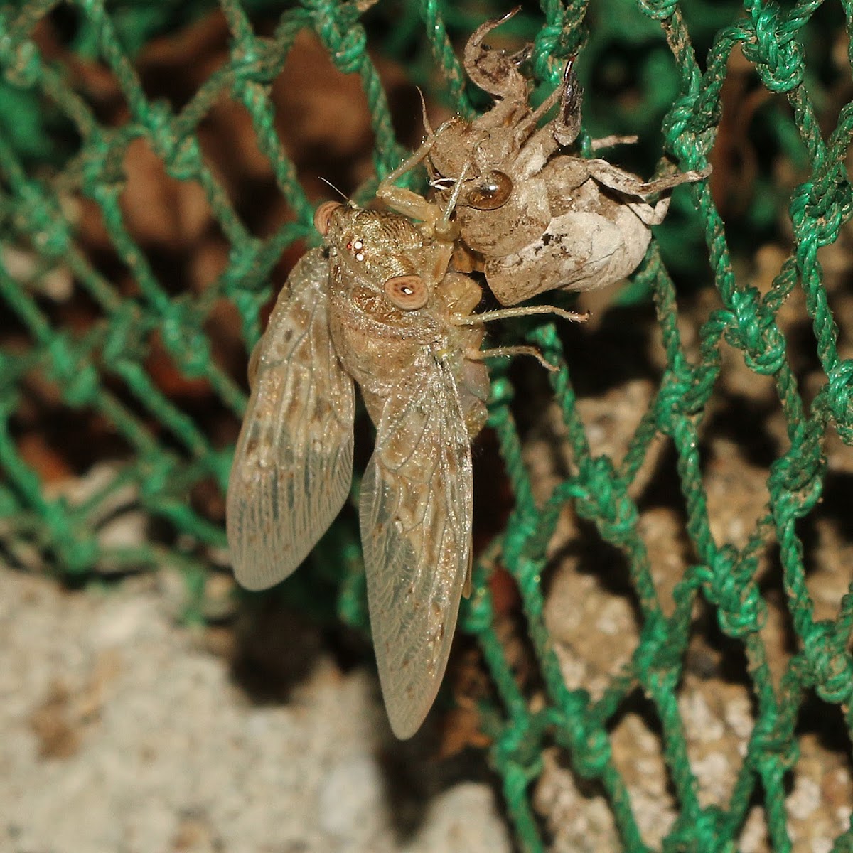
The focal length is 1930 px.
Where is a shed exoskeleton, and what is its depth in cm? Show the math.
Location: (533, 187)
Endpoints: (448, 120), (632, 269)
Size in pixels = √((632 − 448)² + (269 − 120)²) = 237 px
Physical size ≈ 1.5 cm
Distance from the camera = focal length × physical size / size in pixels = 1930 × 1.5 / 237 = 12.2 cm
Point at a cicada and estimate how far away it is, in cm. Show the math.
Location: (414, 449)
Endpoints: (355, 206), (397, 735)
Size in pixels = √((397 − 355)² + (735 − 206)²) = 531 px
Physical size ≈ 3.7 cm
Distance from the camera = focal length × physical size / size in pixels = 1930 × 3.7 / 531 = 13.4 cm
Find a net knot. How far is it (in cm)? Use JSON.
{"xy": [734, 594], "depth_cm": 13.5}
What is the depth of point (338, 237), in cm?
13.4
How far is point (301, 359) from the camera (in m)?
0.14
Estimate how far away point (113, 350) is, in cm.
16.8
